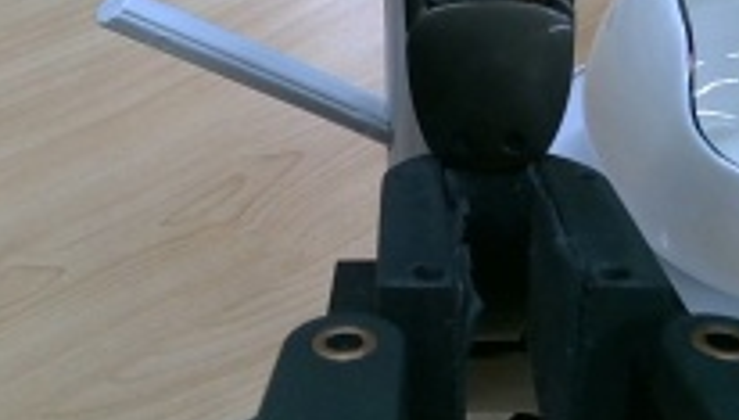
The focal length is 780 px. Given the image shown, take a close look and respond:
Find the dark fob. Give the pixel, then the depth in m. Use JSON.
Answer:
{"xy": [489, 77], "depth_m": 0.091}

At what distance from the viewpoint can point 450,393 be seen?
0.265 feet

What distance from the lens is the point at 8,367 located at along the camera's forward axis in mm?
260

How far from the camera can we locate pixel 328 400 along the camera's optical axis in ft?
0.22

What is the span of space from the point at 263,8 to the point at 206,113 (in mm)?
72

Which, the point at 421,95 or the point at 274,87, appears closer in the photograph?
the point at 421,95

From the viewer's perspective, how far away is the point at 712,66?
278 millimetres

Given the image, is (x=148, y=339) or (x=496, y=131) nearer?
(x=496, y=131)

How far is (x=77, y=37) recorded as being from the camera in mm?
359

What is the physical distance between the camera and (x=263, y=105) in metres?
0.33

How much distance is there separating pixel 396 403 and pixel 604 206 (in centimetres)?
4.0

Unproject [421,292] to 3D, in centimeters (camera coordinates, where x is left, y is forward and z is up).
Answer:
(-0.5, 7.9, -0.8)

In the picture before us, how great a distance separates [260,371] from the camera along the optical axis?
0.26 m

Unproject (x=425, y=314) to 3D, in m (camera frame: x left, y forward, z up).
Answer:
(-0.006, 0.079, -0.010)

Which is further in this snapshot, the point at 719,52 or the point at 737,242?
the point at 719,52

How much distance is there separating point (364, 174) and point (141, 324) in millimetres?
101

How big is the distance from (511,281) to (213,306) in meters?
0.19

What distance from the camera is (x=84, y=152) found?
0.32 meters
